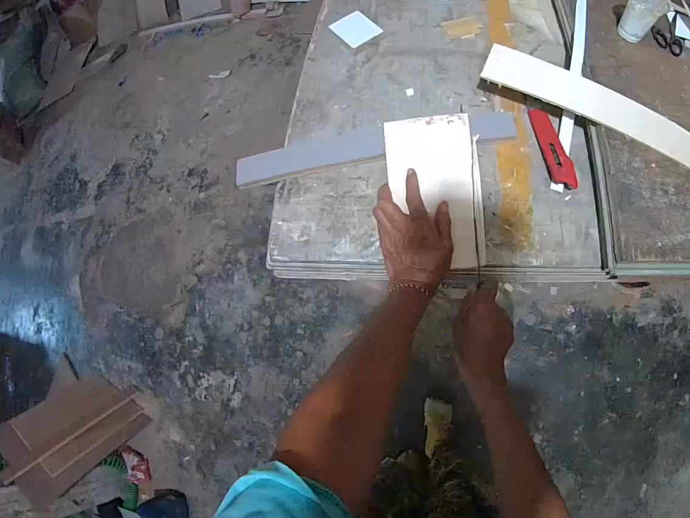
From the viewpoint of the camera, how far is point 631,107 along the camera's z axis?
37.0 cm

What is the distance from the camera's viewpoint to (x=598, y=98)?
383 mm

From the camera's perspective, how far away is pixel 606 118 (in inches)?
14.66

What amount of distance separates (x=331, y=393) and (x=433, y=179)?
10.53 inches

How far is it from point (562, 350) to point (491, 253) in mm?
886

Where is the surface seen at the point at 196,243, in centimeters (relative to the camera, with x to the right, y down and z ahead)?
(-60.7, -5.8, 142.6)

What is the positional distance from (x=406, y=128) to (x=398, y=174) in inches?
2.16

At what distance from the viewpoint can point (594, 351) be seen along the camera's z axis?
3.369 ft

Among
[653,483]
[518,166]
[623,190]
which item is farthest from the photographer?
[653,483]

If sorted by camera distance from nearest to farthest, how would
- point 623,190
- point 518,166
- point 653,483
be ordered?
1. point 623,190
2. point 518,166
3. point 653,483

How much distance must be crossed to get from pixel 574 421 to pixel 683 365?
19.60 inches

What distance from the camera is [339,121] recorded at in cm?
51.1

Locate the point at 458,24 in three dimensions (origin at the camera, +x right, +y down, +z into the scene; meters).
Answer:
(0.166, -0.390, 0.508)

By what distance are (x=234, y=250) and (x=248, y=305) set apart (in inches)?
8.62

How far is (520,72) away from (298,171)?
0.332 metres

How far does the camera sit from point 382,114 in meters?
0.499

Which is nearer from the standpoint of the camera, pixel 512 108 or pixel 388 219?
pixel 388 219

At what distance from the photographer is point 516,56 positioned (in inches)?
16.58

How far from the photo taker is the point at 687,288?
0.957 metres

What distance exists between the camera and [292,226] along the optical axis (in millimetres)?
489

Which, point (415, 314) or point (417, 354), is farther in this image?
point (417, 354)

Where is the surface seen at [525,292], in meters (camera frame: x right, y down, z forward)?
(0.583, 0.114, 1.108)
